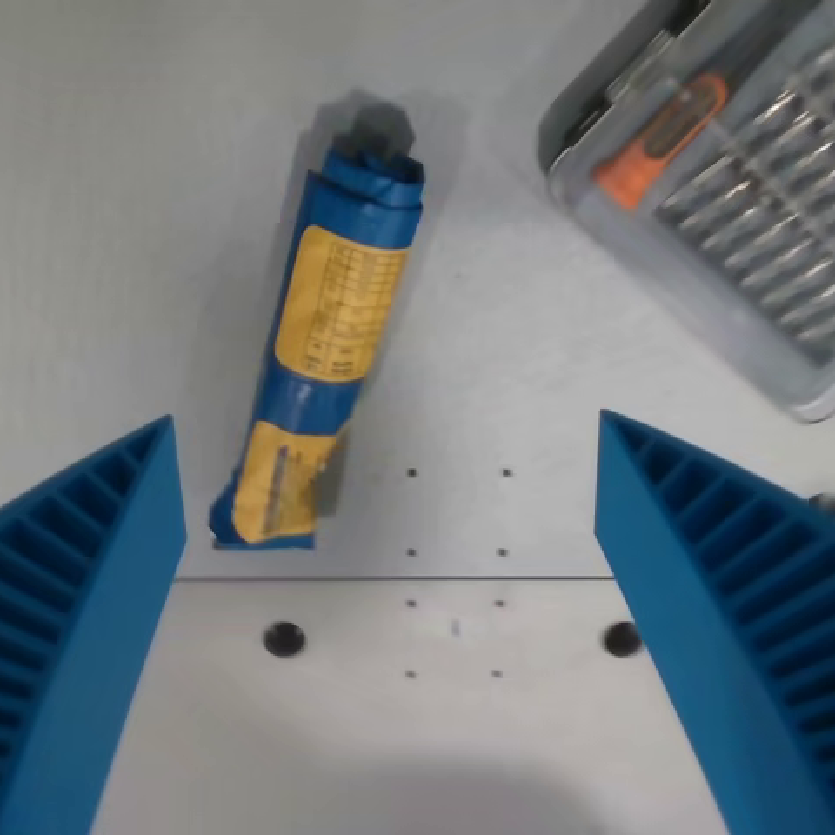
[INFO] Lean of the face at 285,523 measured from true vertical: 59°
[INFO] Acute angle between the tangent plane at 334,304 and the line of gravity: 84°
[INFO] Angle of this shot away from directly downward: 27°
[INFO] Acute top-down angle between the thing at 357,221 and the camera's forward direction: 21°
